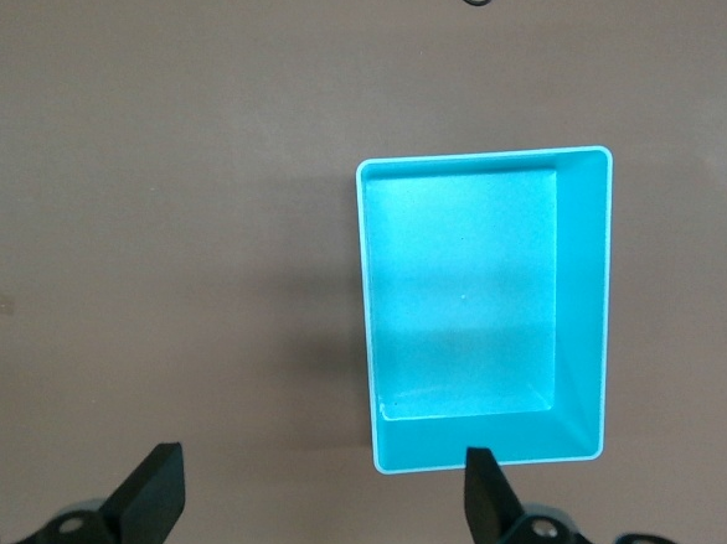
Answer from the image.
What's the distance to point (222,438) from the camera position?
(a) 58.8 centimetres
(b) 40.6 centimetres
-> a
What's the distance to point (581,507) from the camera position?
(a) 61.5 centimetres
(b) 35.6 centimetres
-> a
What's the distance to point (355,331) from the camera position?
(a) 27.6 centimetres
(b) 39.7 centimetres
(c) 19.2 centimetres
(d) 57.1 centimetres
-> d
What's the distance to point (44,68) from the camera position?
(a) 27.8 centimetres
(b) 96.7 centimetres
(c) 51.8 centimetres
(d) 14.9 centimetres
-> c
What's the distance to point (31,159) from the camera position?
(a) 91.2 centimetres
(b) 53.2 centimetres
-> b
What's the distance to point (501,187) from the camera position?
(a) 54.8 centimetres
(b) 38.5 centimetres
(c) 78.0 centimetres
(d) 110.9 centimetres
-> a
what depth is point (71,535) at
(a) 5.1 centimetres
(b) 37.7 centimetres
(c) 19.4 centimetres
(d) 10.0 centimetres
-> d
